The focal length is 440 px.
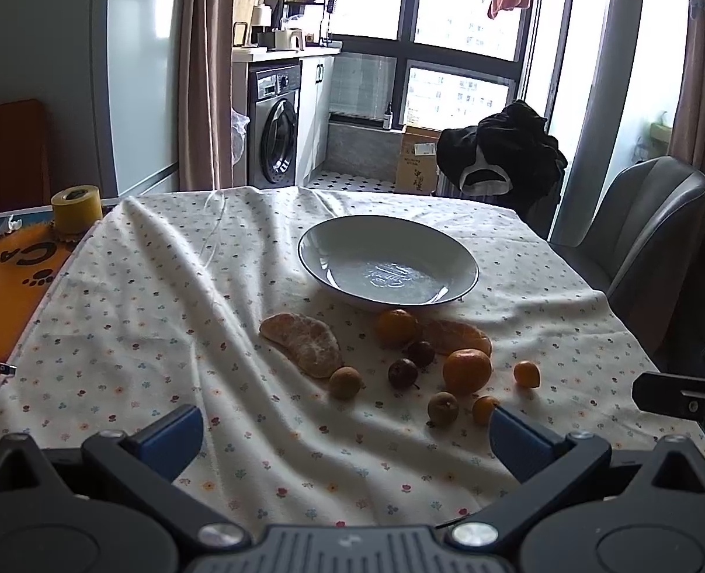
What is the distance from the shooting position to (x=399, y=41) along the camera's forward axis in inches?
104.95

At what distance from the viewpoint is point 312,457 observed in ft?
0.988

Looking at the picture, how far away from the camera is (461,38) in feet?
8.441

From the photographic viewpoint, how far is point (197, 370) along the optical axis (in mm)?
363

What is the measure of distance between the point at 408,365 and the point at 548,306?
245 mm

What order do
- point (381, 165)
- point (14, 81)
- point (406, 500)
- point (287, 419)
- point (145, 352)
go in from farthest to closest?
point (381, 165)
point (14, 81)
point (145, 352)
point (287, 419)
point (406, 500)

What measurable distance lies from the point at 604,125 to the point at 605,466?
1.549m

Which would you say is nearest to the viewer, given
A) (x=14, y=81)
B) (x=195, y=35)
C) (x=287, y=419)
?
(x=287, y=419)

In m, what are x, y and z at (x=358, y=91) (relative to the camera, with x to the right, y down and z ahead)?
(0.046, -1.432, 2.963)

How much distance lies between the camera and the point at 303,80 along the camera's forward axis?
88.50 inches

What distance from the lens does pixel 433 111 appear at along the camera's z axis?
9.660 ft

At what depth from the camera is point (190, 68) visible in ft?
3.936

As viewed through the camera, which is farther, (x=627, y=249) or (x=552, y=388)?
(x=627, y=249)

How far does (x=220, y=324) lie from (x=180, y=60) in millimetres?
1144

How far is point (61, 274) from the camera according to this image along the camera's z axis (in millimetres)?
448

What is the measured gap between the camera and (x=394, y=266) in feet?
1.777

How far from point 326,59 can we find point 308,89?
1.345 feet

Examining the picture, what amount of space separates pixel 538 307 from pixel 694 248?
1.223m

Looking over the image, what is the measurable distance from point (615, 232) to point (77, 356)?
4.923 ft

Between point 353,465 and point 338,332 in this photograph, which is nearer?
point 353,465

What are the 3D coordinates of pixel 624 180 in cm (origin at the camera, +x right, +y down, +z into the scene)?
(91.3, -36.6, 122.5)

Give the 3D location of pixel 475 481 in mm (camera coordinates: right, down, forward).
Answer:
(94, 147, 298)
